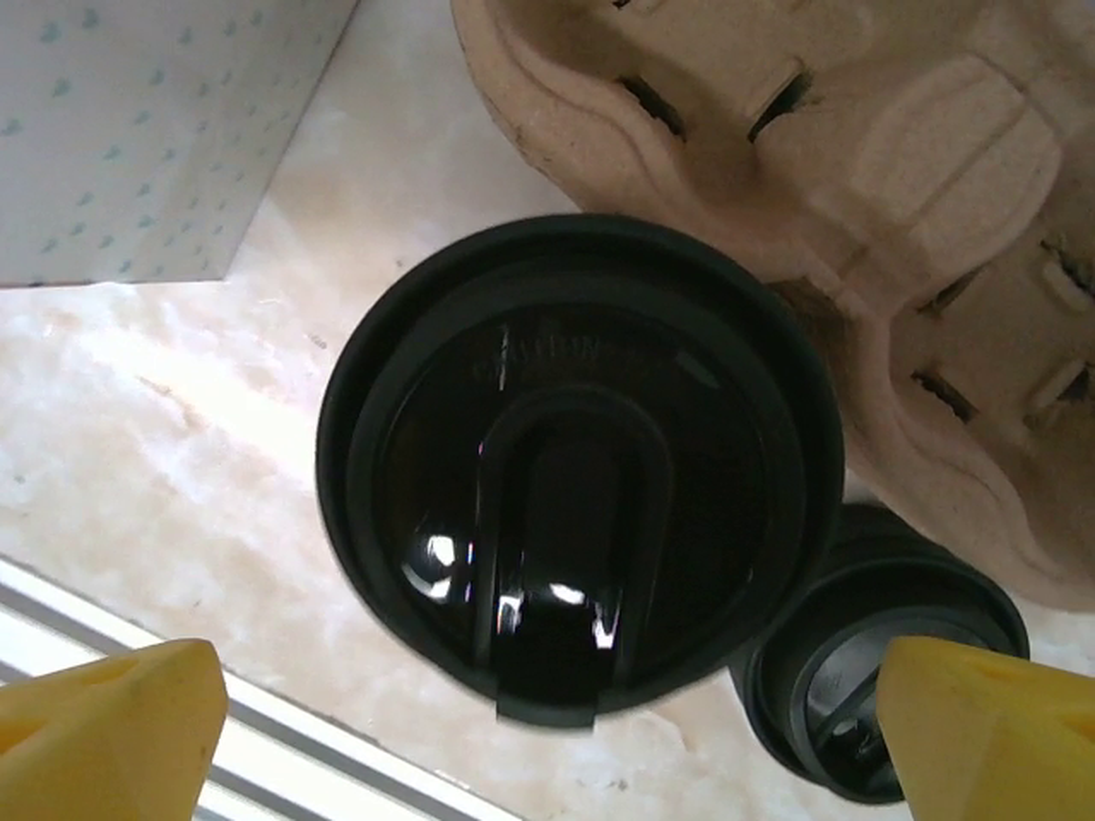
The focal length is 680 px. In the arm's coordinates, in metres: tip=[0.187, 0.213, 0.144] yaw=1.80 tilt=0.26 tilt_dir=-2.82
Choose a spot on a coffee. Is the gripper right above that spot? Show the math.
Coffee: at (572, 496)
Going straight down, the gripper lands at: (553, 626)
Gap right in the picture ~ 0.003 m
Gap up in the picture ~ 0.021 m
Picture right, in the arm's axes = (cos(yaw), sin(yaw)) = (cos(1.80), sin(1.80)) = (-0.227, 0.974)
Picture up, in the arm's axes = (-sin(yaw), cos(yaw)) = (-0.974, -0.227)
Move = gap right * picture right + gap up * picture up = 0.003 * (-0.227, 0.974) + 0.021 * (-0.974, -0.227) = (-0.021, -0.002) m
Goal = tip + move = (0.187, 0.213) + (-0.021, -0.002) = (0.166, 0.211) m
Length of the move = sqrt((-0.021)**2 + (-0.002)**2) = 0.021 m
Lined up (within 0.02 m)? 0.021 >= 0.02, so no
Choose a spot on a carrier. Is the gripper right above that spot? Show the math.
Carrier: at (822, 206)
Going straight down, the gripper lands at: (553, 626)
Gap right in the picture ~ 0.053 m
Gap up in the picture ~ 0.068 m
Picture right, in the arm's axes = (cos(yaw), sin(yaw)) = (cos(1.80), sin(1.80)) = (-0.227, 0.974)
Picture up, in the arm's axes = (-sin(yaw), cos(yaw)) = (-0.974, -0.227)
Move = gap right * picture right + gap up * picture up = 0.053 * (-0.227, 0.974) + 0.068 * (-0.974, -0.227) = (-0.078, 0.036) m
Goal = tip + move = (0.187, 0.213) + (-0.078, 0.036) = (0.109, 0.249) m
Length of the move = sqrt((-0.078)**2 + 0.036**2) = 0.086 m
Lined up (within 0.02 m)? 0.086 >= 0.02, so no
